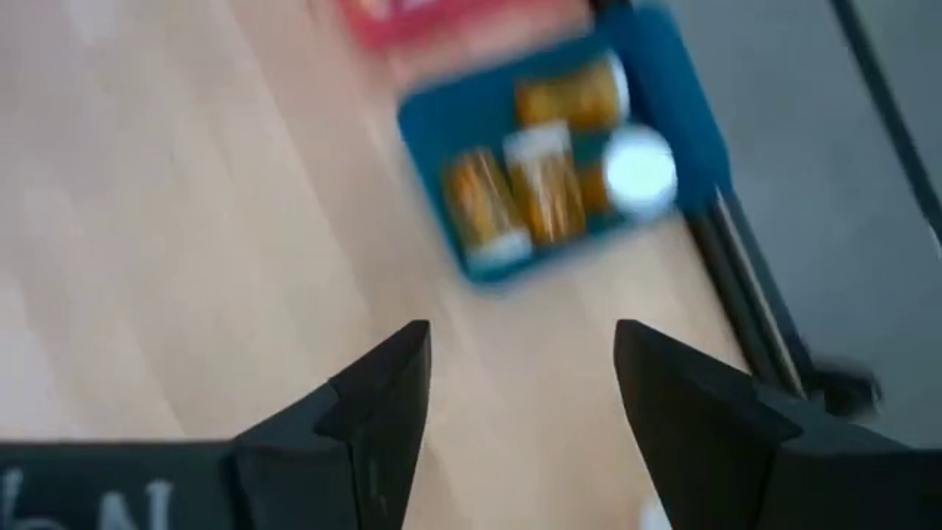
what is distance of the blue bin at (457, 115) to the camera
A. 14.9cm
B. 10.3cm
C. 31.3cm
D. 21.6cm
C
Horizontal and vertical move so the jaws point at the blue bin?
A. left by 2.0cm, up by 3.8cm
B. left by 2.0cm, down by 3.8cm
C. right by 2.0cm, down by 3.8cm
D. right by 2.0cm, up by 3.8cm
A
